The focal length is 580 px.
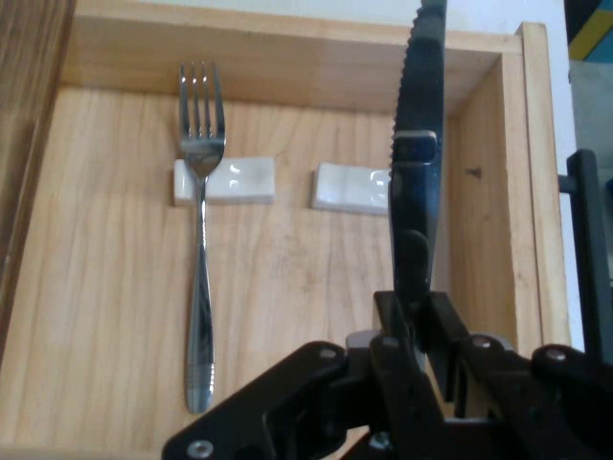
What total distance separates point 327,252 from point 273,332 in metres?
0.07

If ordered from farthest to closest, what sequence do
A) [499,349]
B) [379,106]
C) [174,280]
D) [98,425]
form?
1. [379,106]
2. [174,280]
3. [98,425]
4. [499,349]

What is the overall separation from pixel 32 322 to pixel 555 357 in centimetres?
35.7

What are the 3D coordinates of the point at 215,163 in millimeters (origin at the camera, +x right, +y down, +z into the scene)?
(-66, -48, 419)

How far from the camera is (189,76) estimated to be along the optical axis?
1.386 feet

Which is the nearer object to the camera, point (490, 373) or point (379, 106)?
point (490, 373)

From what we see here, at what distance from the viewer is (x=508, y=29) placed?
20.82 inches

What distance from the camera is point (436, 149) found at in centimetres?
16.2

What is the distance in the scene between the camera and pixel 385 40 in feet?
1.27

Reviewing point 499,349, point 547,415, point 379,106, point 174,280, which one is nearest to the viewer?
point 547,415

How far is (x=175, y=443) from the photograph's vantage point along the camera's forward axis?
10.2 cm

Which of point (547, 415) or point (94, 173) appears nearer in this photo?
point (547, 415)

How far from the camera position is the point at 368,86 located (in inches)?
17.01

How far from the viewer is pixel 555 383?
131 mm

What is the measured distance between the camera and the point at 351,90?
438mm

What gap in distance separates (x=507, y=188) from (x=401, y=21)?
229 mm

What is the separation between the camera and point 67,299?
0.40 m

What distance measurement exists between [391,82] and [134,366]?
27.0 centimetres

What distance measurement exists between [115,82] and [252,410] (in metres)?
0.39

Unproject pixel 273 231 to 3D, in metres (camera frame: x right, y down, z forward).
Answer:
(-0.025, 0.002, 0.428)

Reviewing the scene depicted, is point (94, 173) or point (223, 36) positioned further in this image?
point (94, 173)

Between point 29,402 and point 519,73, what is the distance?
1.264ft

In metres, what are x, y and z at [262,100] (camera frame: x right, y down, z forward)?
(-0.035, -0.101, 0.454)
